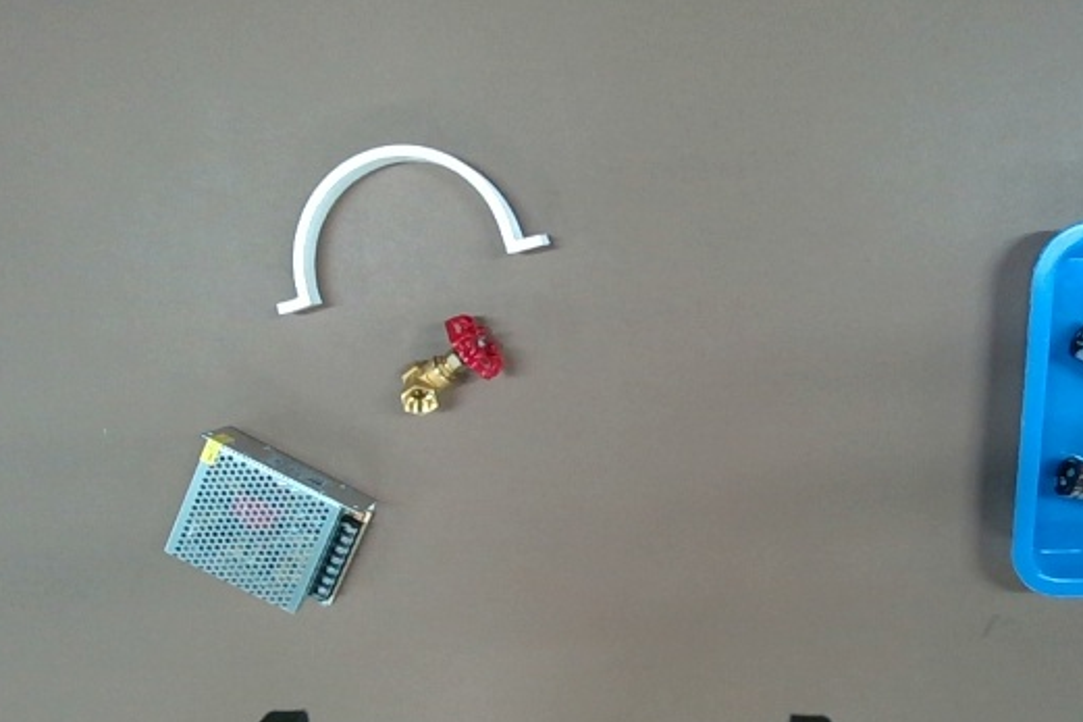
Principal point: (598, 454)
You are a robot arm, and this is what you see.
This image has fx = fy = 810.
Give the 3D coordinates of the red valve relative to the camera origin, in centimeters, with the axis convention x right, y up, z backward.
-8.6, 7.4, -55.7
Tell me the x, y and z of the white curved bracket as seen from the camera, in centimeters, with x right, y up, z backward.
-17.0, 19.7, -55.6
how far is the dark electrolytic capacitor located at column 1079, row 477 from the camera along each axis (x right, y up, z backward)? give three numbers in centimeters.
34.1, -1.7, -56.7
